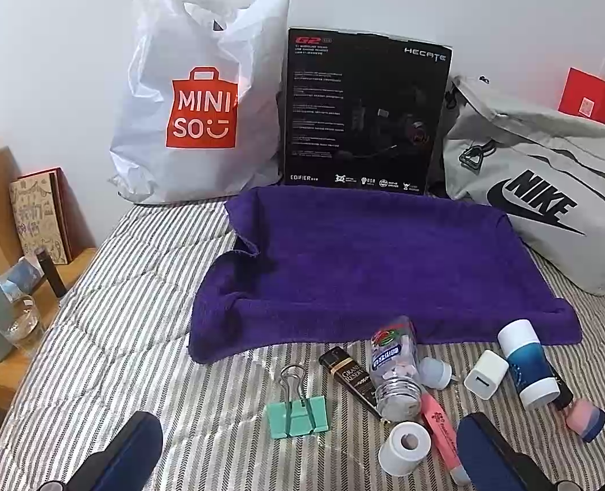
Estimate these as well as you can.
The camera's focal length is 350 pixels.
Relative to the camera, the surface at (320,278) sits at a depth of 355 millimeters.
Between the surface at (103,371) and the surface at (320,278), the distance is 229 millimeters.
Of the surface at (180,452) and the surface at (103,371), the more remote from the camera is the surface at (103,371).
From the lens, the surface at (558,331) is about 279 millimeters away.
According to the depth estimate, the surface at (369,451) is 214 millimeters from the camera.
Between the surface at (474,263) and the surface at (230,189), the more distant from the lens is the surface at (230,189).
